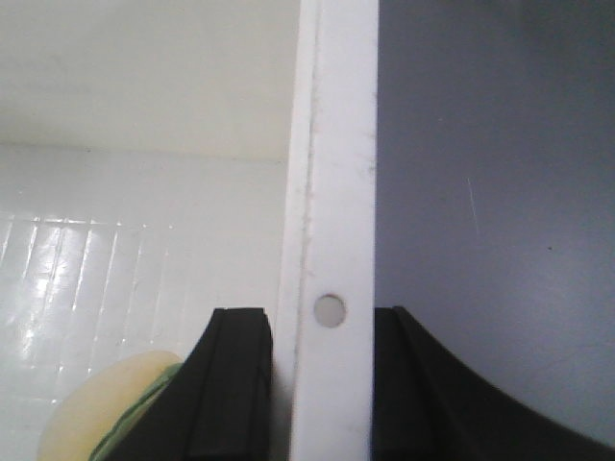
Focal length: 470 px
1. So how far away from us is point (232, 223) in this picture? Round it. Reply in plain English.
The camera sees point (232, 223) at a depth of 12 inches.
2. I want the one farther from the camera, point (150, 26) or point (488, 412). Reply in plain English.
As for point (150, 26) and point (488, 412), the farther away is point (150, 26).
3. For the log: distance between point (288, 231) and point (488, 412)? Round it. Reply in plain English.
The segment joining point (288, 231) and point (488, 412) has a length of 2 inches.
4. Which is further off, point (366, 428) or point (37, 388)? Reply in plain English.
Measured from the camera, the farther of point (366, 428) and point (37, 388) is point (37, 388).
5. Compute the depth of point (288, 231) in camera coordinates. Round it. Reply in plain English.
The image puts point (288, 231) at a depth of 4 inches.
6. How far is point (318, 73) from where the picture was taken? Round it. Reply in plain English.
Point (318, 73) sits 4 inches from the camera.
